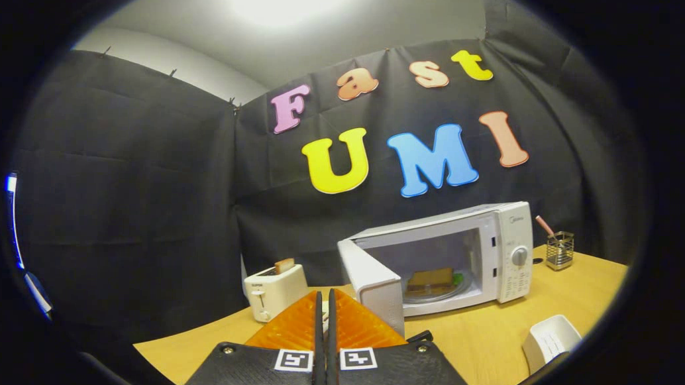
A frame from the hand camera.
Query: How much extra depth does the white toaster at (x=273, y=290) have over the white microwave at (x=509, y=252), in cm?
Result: 19.8 cm
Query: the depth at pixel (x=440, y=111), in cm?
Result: 84.6 cm
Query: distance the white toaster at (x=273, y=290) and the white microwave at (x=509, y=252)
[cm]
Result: 57.7 cm
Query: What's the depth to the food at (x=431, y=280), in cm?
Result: 44.5 cm
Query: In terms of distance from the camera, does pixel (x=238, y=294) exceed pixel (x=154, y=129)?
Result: yes
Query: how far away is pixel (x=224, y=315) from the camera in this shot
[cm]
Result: 80.4 cm
